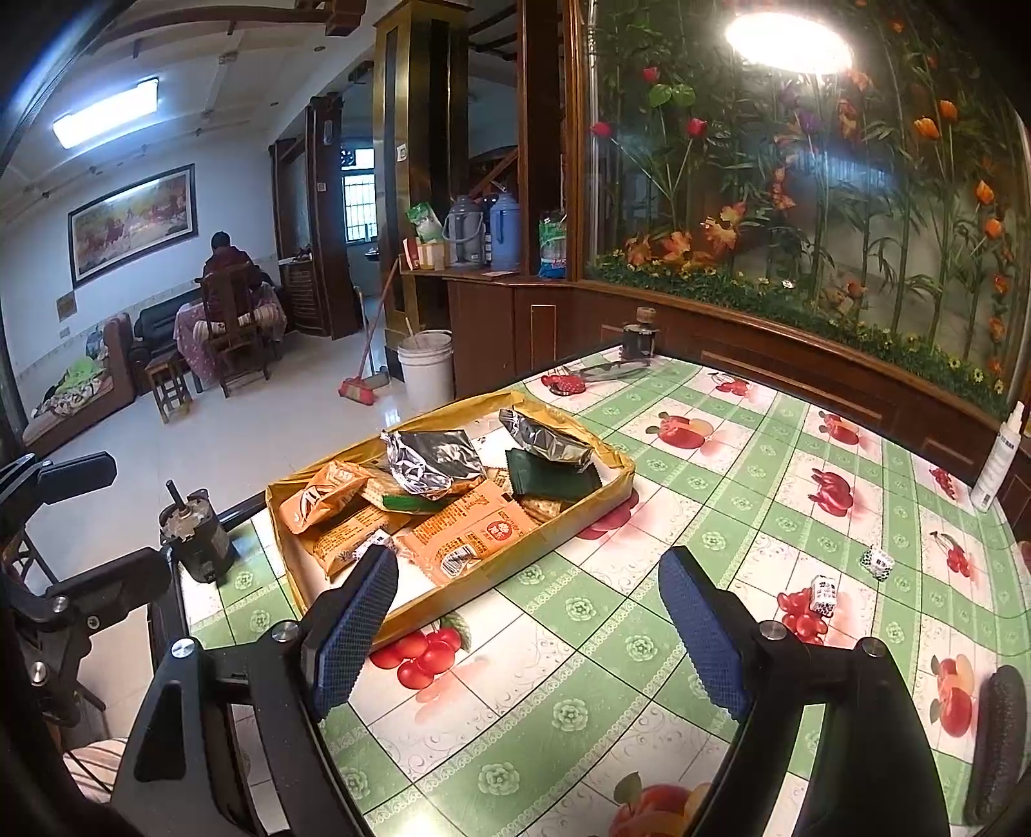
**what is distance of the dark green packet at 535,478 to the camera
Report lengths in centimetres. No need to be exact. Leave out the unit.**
32

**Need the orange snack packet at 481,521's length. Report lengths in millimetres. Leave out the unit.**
85

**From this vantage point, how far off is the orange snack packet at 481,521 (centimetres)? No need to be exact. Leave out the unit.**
28

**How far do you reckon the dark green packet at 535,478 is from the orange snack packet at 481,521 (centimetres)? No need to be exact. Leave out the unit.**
6

